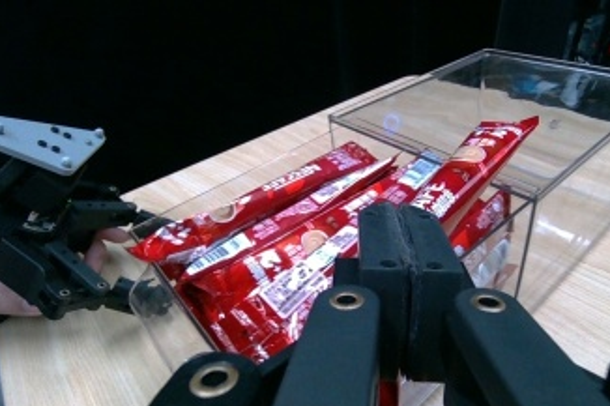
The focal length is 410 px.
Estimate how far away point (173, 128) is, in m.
1.097
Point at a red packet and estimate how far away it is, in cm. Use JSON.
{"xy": [184, 238], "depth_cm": 20.2}
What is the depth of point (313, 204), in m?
0.225
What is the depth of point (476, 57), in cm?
37.1
